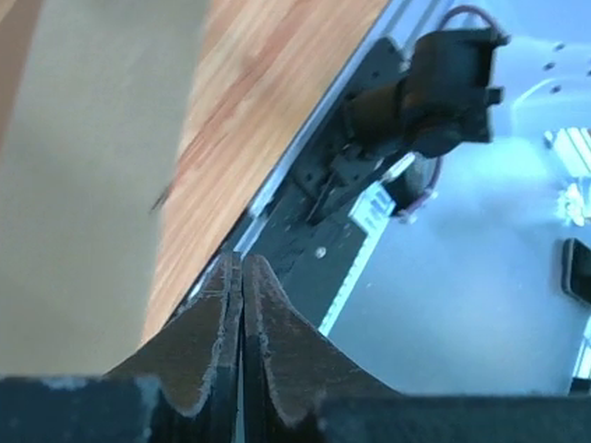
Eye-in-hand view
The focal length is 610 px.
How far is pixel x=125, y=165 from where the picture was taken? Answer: Around 21.3 cm.
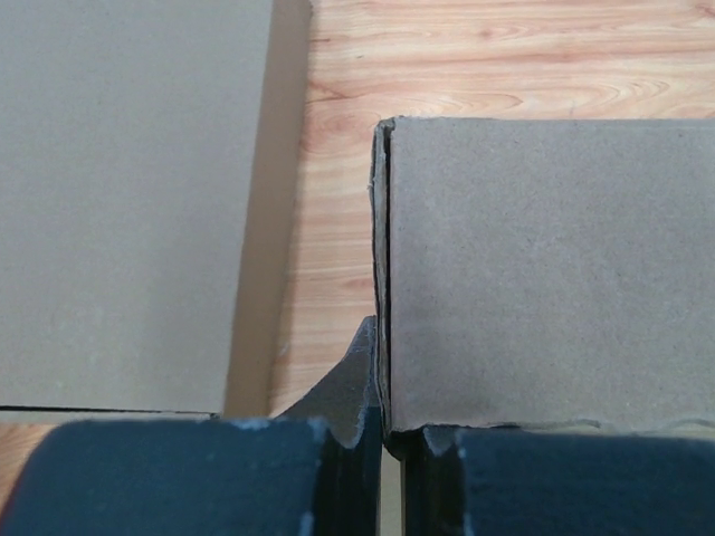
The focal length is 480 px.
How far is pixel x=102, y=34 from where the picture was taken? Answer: Around 25.7 cm.
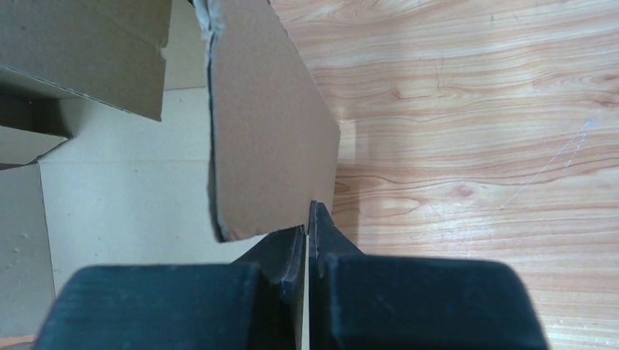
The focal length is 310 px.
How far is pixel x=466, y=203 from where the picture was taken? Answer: Around 21.4 cm.
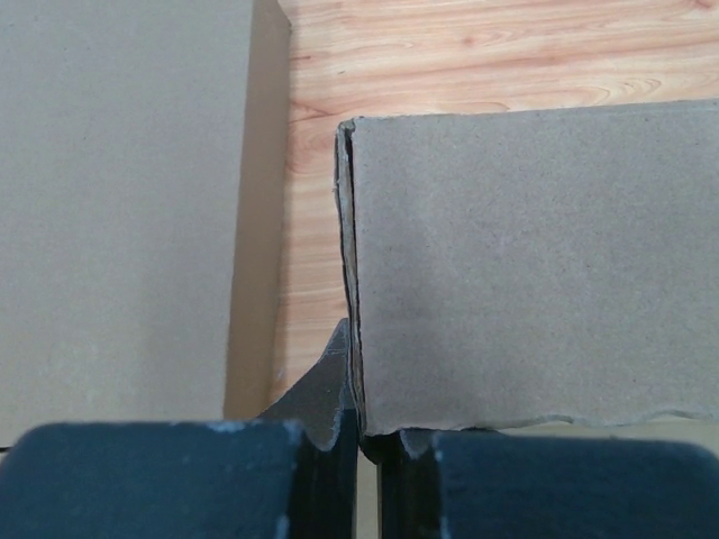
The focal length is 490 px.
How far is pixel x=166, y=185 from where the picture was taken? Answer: Around 23.0 cm.
